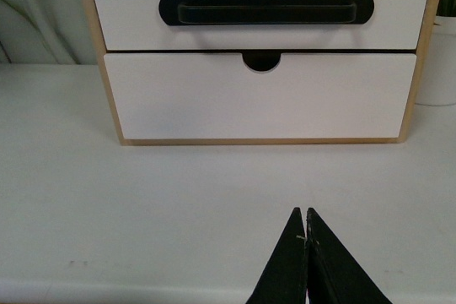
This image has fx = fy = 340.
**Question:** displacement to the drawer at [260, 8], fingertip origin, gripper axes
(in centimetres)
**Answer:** Left: 1.6 centimetres / up: 2.2 centimetres / forward: 24.0 centimetres

